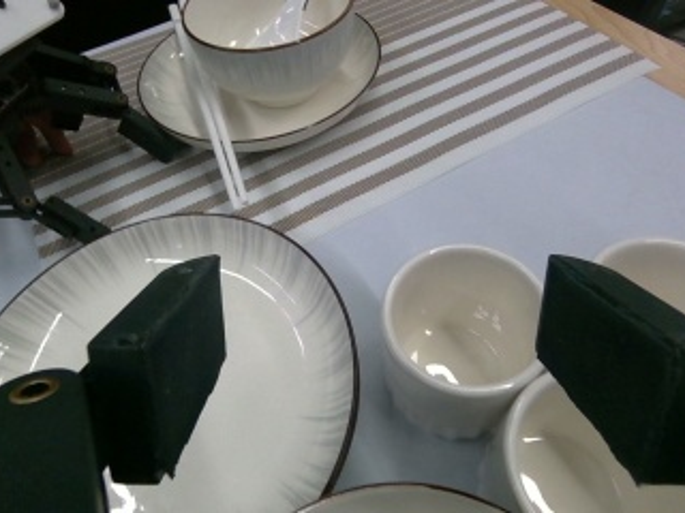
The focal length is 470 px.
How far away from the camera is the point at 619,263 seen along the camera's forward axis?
0.184 meters

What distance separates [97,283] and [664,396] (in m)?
0.253

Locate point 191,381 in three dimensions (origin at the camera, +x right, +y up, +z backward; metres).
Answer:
(-0.026, -0.021, -0.079)

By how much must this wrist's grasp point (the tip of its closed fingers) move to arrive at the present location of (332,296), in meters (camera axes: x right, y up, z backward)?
(-0.013, -0.011, -0.099)

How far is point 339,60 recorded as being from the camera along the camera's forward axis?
0.310m

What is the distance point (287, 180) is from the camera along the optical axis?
0.313 metres

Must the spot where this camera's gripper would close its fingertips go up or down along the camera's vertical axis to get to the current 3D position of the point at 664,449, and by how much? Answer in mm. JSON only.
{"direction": "down", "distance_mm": 22}

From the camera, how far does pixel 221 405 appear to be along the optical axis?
217mm

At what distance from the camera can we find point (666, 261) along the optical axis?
184mm

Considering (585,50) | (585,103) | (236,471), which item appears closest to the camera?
(236,471)

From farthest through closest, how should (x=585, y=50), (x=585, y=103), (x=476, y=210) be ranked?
(x=585, y=50), (x=585, y=103), (x=476, y=210)

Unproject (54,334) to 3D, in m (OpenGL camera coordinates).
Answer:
(-0.147, -0.040, -0.236)

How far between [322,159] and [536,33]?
0.729 feet

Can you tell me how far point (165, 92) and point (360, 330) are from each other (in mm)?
245

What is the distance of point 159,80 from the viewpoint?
0.357m

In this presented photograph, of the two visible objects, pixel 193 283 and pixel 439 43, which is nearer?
pixel 193 283

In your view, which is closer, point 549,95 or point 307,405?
point 307,405

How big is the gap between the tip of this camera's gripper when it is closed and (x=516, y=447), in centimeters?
7.8

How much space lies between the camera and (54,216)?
0.267 metres

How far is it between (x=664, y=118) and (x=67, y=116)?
40.8 cm

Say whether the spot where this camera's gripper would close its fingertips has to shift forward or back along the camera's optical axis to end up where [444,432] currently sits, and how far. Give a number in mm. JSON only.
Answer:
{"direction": "forward", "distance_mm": 84}

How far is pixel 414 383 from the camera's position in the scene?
0.541ft

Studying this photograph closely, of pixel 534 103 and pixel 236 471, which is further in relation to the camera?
pixel 534 103

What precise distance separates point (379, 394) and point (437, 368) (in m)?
0.031

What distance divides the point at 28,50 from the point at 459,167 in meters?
0.259

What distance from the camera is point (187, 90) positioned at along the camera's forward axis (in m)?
0.366

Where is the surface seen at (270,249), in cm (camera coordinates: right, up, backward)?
(-3.7, 0.4, -23.9)
